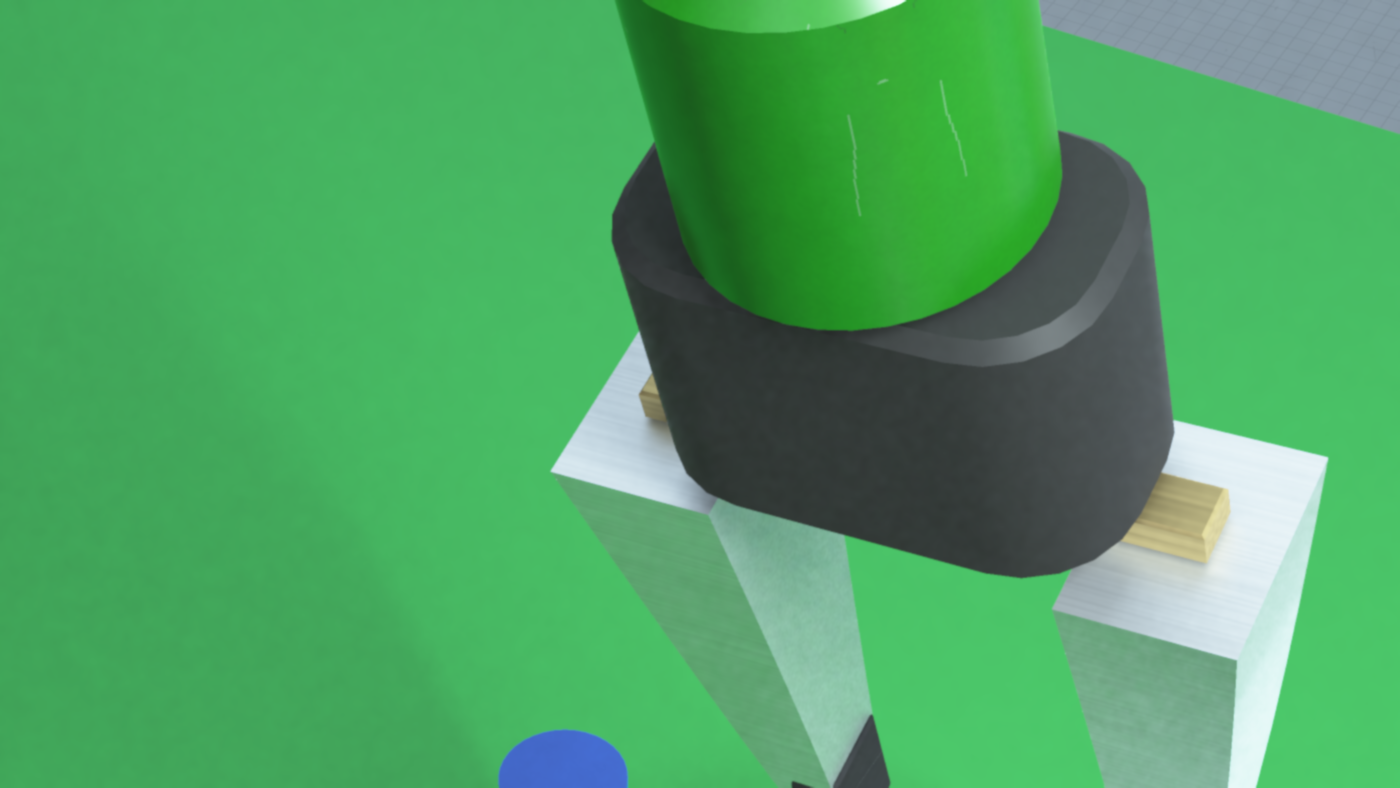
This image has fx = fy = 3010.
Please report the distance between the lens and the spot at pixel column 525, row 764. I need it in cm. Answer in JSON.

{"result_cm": 69.9}

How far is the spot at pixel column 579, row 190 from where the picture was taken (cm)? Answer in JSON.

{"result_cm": 108.4}

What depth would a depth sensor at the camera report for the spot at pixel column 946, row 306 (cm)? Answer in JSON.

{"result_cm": 36.6}

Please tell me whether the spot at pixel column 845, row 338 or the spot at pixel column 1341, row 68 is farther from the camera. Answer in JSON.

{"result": "spot at pixel column 1341, row 68"}

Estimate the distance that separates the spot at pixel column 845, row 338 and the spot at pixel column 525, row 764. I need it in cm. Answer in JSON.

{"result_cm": 34.4}

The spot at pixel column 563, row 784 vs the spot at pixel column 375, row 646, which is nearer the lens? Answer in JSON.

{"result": "spot at pixel column 563, row 784"}

